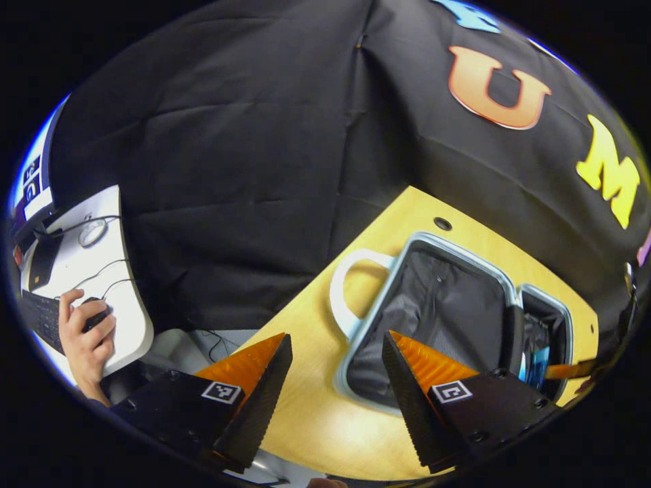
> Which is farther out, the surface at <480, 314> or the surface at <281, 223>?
The surface at <281, 223>.
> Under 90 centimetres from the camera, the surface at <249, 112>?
Yes.
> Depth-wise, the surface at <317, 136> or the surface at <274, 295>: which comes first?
Should be the surface at <317, 136>.
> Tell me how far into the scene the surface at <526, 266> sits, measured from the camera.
It's roughly 39.6 centimetres from the lens.
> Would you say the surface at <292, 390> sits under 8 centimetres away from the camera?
No.
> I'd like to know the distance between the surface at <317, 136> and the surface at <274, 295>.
approx 64.5 centimetres
